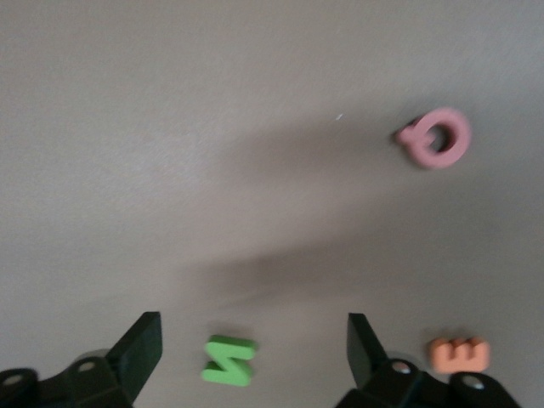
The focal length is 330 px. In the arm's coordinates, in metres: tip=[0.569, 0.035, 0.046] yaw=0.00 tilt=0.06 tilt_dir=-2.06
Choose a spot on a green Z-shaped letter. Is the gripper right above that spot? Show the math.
Green Z-shaped letter: at (229, 353)
Spot straight below the gripper: (261, 291)
Offset right in the picture ≈ -0.022 m
Offset up in the picture ≈ -0.041 m
Picture right, in the arm's axes = (cos(yaw), sin(yaw)) = (cos(0.00), sin(0.00)) = (1.000, 0.000)
Picture up, in the arm's axes = (-sin(yaw), cos(yaw)) = (0.000, 1.000)
Move = offset right · picture right + offset up · picture up = -0.022 · (1.000, 0.000) + (-0.041) · (0.000, 1.000) = (-0.022, -0.041) m
Goal = tip + move = (0.569, 0.035) + (-0.022, -0.041) = (0.547, -0.006) m
Distance to move = √((-0.022)² + (-0.041)²) = 0.047 m
Lined up (within 0.02 m)? 0.047 ≥ 0.02, so no
